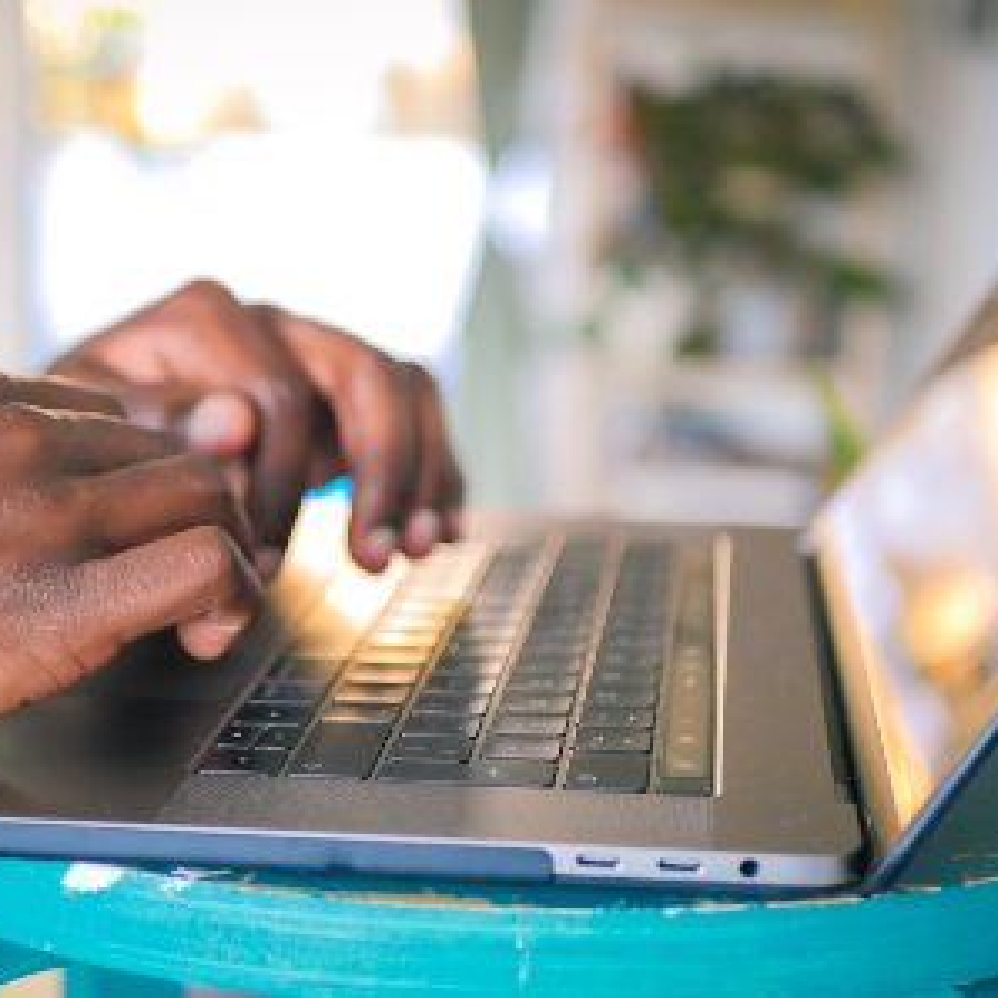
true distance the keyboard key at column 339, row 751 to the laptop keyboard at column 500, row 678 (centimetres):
6.9
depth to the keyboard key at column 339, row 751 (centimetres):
52.3
